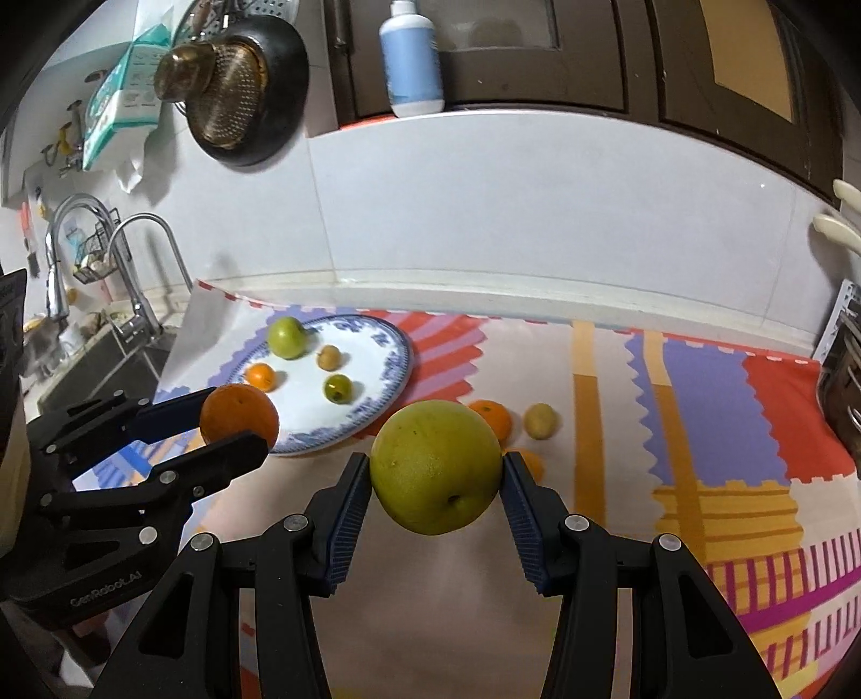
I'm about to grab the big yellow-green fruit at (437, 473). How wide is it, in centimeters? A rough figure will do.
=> 5
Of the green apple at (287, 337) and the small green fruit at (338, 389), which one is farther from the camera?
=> green apple
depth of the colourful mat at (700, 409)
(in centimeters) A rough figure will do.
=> 25
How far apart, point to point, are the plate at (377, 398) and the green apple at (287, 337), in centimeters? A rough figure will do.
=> 14
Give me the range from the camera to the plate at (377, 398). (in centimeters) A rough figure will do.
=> 29
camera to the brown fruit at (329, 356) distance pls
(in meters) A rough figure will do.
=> 0.33
